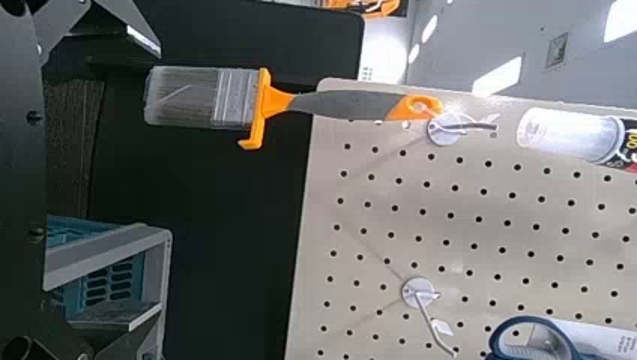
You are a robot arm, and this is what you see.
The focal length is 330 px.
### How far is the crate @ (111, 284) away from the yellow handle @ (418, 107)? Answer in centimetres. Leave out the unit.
31.0

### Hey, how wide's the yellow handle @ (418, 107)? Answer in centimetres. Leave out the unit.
1.8

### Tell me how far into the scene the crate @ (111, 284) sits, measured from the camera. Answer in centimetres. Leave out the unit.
29.7

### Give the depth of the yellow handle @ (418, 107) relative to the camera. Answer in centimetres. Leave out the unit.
24.7

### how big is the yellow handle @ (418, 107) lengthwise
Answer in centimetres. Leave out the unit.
3.6

